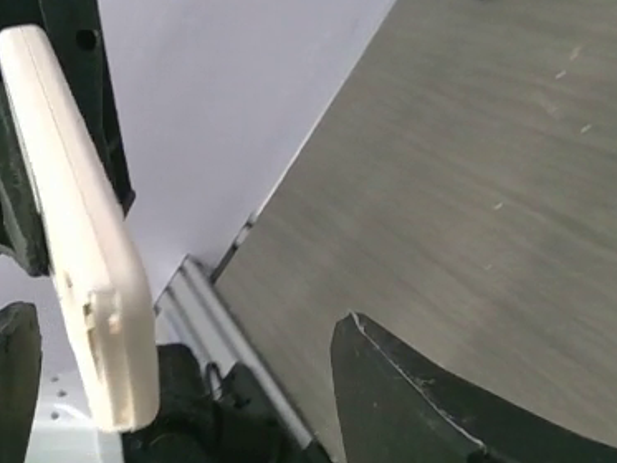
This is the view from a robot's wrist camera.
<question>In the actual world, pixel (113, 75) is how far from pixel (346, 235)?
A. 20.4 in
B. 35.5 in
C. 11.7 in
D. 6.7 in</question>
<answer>C</answer>
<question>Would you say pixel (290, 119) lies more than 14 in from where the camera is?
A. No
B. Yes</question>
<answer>B</answer>
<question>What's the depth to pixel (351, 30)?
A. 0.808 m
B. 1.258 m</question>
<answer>A</answer>
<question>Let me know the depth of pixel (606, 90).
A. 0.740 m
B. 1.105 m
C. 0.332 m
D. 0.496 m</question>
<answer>D</answer>
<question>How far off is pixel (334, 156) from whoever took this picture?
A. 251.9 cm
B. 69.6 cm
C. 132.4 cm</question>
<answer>B</answer>
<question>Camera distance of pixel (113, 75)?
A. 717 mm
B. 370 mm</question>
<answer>A</answer>
